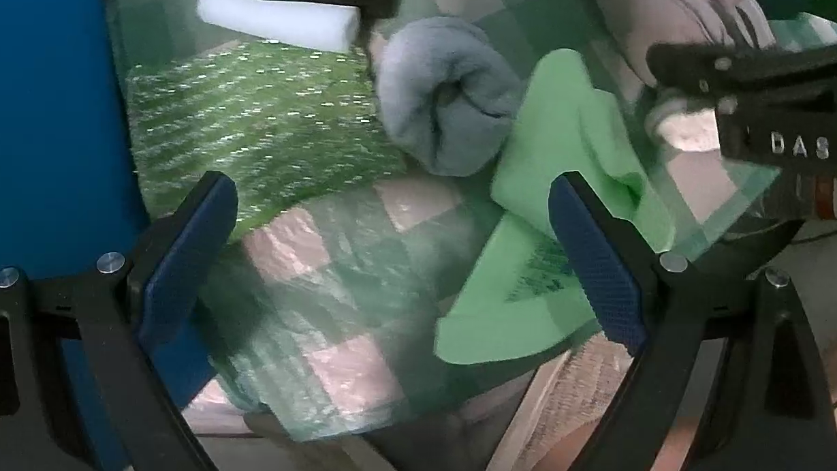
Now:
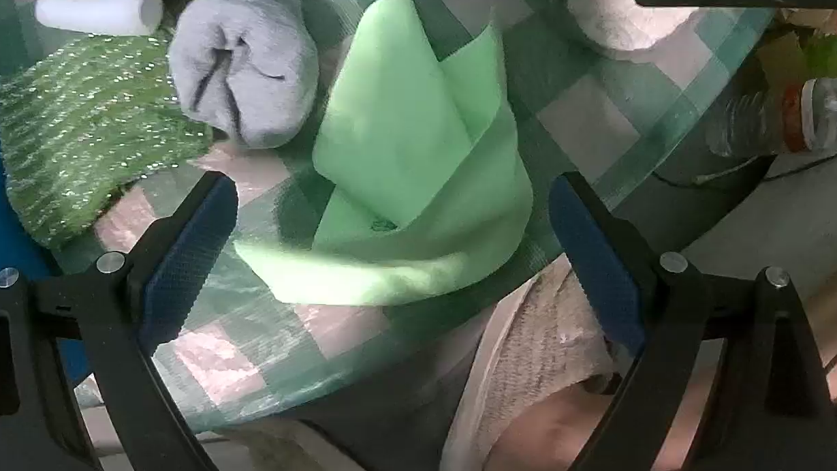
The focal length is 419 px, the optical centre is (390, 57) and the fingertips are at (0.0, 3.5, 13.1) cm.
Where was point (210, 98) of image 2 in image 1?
[417, 126]
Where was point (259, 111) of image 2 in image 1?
[467, 144]
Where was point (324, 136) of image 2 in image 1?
[504, 170]
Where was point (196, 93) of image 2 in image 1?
[408, 119]
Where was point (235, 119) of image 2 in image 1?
[434, 148]
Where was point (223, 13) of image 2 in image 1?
[458, 50]
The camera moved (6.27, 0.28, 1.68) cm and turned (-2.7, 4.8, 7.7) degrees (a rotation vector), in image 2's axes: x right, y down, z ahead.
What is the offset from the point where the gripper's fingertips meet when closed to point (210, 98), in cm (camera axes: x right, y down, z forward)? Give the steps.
Match in image 1: (417, 126)
Lens distortion: too large to triangulate
Depth by eye: about 13.4 cm
Right of the camera: about -6.2 cm
Down from the camera: about 1.4 cm
From the fingertips = (right, down, depth) - fingertips = (-6.2, 1.4, 13.4) - (0.0, 3.5, 13.1) = (-6.2, -2.1, 0.3) cm
Between the fingers? no
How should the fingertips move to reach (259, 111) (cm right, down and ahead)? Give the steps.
Match in image 1: (467, 144)
Lens distortion: small
Corrected for the turn = (467, 144) rotated by (2.7, -4.8, -7.7) degrees = (440, 114)
Disparity in x = 440 - 259 = 181 px
Pixels from centre = 440 - 390 = 50 px
Depth = (focal length * move right - pixels from centre * move ahead) / disparity = (419 * 6.27 - 50 * 1.68) / 181 = (2627.13 - 84) / 181 = 2543.13 / 181 = 14.1 cm
Right of the camera: about -4.6 cm
Down from the camera: about 1.9 cm
From the fingertips = (right, down, depth) - fingertips = (-4.6, 1.9, 14.1) - (0.0, 3.5, 13.1) = (-4.6, -1.6, 1.0) cm
Between the fingers? maybe
